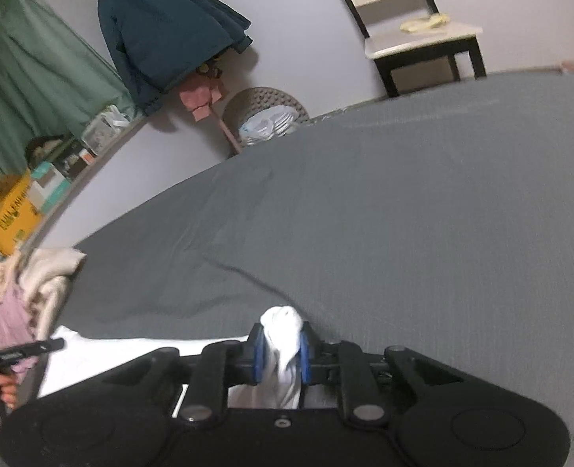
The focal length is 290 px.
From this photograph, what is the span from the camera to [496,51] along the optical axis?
937 millimetres

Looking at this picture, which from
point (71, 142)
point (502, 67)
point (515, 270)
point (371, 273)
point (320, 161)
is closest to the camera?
point (515, 270)

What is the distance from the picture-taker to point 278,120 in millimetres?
1209

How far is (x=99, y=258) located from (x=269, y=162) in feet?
1.363

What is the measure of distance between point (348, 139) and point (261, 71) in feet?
4.242

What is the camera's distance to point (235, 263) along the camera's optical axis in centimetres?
26.3

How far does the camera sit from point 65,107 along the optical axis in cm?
107.6

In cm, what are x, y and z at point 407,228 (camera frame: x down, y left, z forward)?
(-0.5, -8.3, 19.2)

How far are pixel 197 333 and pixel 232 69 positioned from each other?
1500mm

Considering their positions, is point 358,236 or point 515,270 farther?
point 358,236

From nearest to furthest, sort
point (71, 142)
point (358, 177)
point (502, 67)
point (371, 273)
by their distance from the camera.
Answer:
point (371, 273)
point (358, 177)
point (502, 67)
point (71, 142)

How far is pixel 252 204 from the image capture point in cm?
32.0

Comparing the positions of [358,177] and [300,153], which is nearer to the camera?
[358,177]

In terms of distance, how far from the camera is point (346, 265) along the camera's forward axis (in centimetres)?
19.7

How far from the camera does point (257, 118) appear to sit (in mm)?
1306

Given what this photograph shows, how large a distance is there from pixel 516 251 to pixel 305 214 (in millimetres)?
175

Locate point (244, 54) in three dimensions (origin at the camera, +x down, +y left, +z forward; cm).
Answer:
(-91.9, 20.9, 130.0)

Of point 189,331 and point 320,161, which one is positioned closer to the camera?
point 189,331

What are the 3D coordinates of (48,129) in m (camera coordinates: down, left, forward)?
(-0.632, 1.341, 1.193)

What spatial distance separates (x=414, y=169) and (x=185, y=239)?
26.9 centimetres

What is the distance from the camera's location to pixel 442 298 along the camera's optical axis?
5.69 inches

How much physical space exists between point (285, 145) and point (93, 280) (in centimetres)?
41.8

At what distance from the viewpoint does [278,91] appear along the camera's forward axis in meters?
1.422
